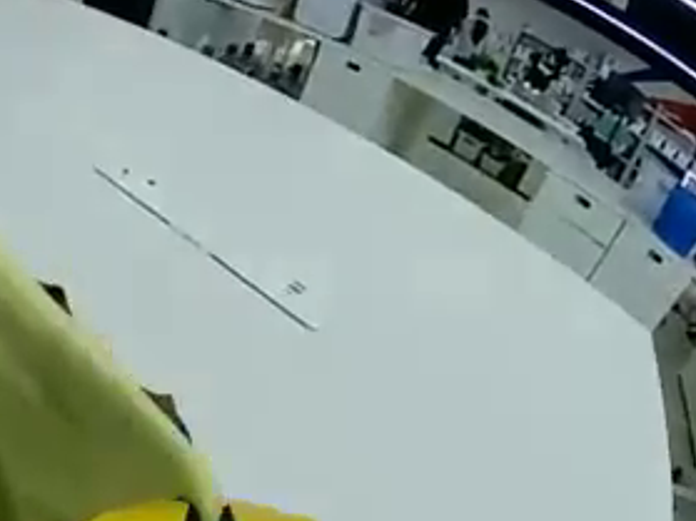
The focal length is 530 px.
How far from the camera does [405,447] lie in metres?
0.38

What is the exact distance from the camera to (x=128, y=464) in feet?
0.43

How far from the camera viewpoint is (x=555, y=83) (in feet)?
17.32

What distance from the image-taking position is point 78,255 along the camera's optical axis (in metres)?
0.39

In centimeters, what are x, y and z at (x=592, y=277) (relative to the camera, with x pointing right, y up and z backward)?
(107.3, -7.3, -211.3)

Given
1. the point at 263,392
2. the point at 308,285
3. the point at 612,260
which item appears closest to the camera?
the point at 263,392

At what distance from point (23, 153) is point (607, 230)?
2148 mm

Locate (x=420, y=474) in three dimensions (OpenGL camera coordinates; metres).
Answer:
(0.060, -0.154, -0.364)

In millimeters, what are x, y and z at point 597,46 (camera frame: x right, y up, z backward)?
(3285, 2551, -5698)

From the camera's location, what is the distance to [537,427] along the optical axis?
484mm

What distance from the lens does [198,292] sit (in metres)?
0.42

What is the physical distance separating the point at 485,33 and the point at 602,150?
2.16 m

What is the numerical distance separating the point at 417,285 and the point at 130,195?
332 mm

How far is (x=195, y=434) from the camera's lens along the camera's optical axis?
0.993ft

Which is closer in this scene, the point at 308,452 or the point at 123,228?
the point at 308,452

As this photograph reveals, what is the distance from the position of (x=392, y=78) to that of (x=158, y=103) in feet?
5.29

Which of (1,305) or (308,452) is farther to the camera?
(308,452)

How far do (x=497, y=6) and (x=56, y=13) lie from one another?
6187 mm

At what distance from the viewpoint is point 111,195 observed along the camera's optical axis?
0.48 metres

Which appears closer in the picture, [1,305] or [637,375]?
[1,305]

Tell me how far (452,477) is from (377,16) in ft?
7.16

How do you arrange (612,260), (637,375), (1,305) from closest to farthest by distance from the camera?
(1,305) → (637,375) → (612,260)

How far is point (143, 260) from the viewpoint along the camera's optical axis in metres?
0.42
